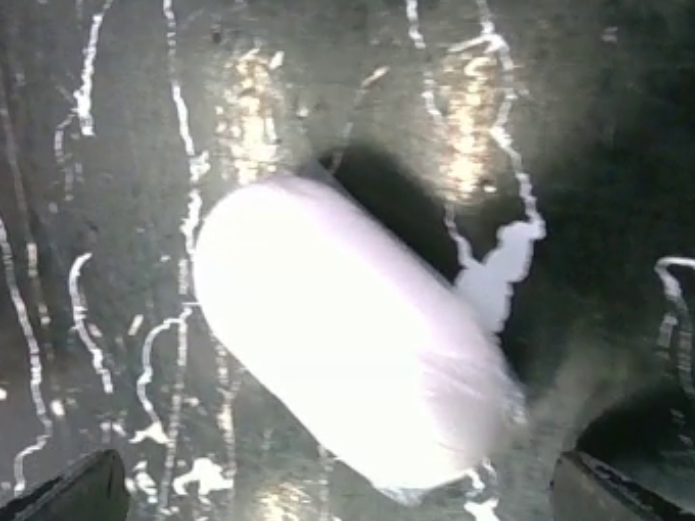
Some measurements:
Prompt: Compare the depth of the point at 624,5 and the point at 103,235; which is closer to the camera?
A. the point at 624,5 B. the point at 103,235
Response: A

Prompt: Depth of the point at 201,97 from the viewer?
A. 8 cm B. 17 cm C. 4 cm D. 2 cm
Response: B

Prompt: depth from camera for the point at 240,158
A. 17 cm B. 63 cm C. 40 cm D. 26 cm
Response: A

